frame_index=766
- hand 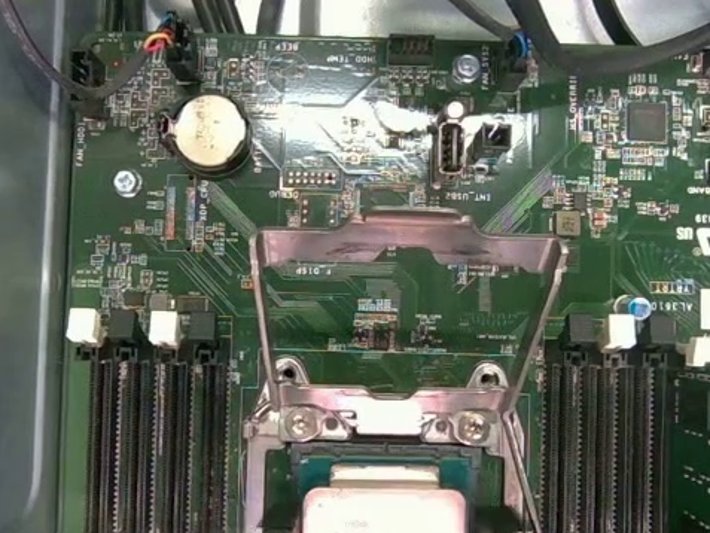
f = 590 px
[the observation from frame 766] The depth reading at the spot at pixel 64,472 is 0.159 m.
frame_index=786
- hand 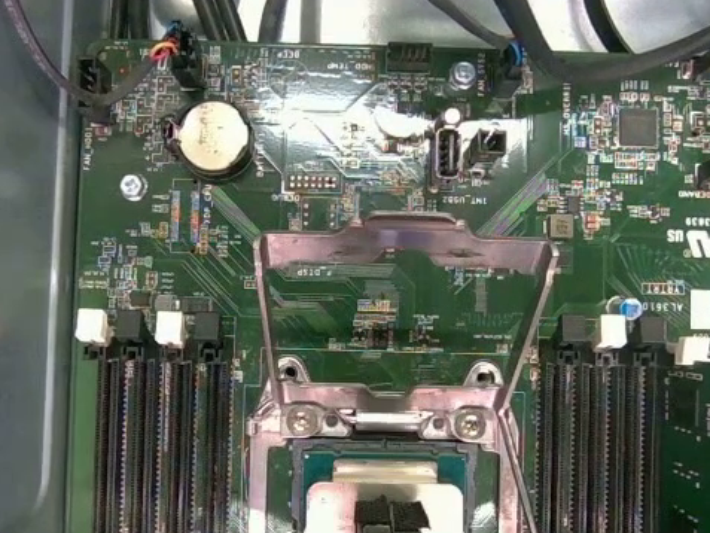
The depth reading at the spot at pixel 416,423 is 0.161 m.
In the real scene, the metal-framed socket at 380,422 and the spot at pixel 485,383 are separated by 0.033 m, point to point.
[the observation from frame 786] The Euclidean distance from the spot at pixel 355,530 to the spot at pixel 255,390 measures 0.047 m.
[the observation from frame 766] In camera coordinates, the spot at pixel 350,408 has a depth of 0.157 m.
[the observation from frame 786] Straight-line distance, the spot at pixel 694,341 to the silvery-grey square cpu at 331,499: 0.103 m.
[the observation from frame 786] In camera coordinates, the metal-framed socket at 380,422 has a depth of 0.156 m.
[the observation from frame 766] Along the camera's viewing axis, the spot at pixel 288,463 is 0.159 m out.
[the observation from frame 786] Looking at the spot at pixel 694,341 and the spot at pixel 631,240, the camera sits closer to the spot at pixel 694,341.
